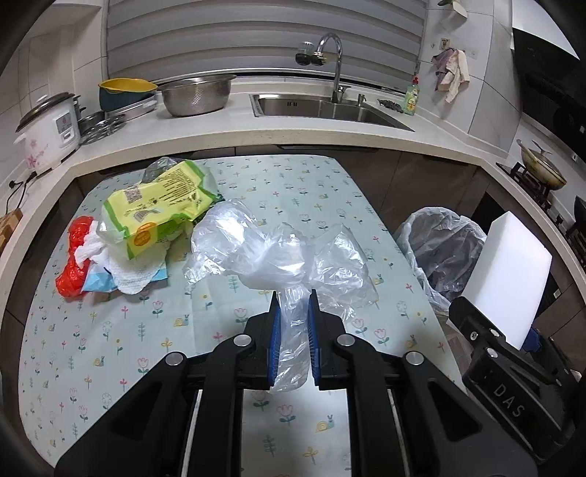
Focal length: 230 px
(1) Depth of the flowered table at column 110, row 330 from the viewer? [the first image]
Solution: Around 7.8 in.
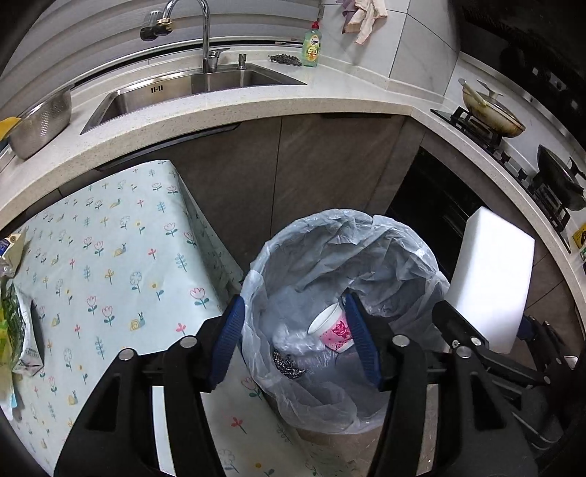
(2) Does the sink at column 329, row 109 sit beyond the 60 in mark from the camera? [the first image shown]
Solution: No.
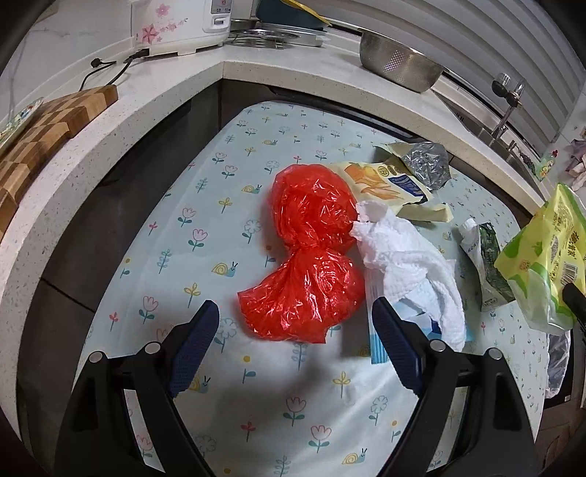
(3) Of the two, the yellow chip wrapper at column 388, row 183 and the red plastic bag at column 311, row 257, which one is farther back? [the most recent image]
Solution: The yellow chip wrapper.
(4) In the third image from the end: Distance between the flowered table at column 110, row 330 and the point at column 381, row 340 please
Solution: Around 13.3 in.
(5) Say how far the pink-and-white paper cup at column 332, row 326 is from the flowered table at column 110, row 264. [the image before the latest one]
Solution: Around 15.0 in.
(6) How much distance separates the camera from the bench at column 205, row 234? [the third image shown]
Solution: Around 7.7 in.
